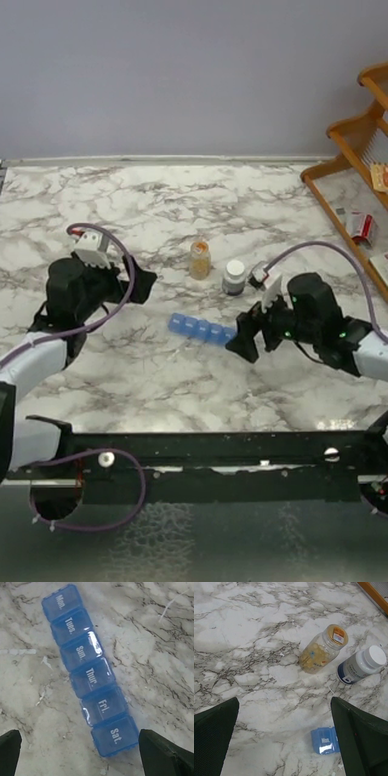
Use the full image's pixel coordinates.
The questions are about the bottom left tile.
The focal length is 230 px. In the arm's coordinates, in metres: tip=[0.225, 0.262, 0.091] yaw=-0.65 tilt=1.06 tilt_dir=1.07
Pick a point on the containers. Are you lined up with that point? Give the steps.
Containers: pixel (90, 676)
Going straight down, the gripper lands at: (97, 736)
Offset right in the image ~ -0.005 m
Offset up in the image ~ 0.055 m
Image right, in the arm's axes = (cos(yaw), sin(yaw)) = (cos(-0.65), sin(-0.65)) = (0.796, -0.605)
Image up, in the arm's axes = (-sin(yaw), cos(yaw)) = (0.605, 0.796)
Move = offset right * image right + offset up * image up = -0.005 * (0.796, -0.605) + 0.055 * (0.605, 0.796) = (0.029, 0.047) m
Goal = tip + move = (0.225, 0.262) + (0.029, 0.047) = (0.254, 0.309) m
Length of the move = sqrt(0.029**2 + 0.047**2) = 0.055 m
Lined up (within 0.02 m)? 0.055 >= 0.02, so no
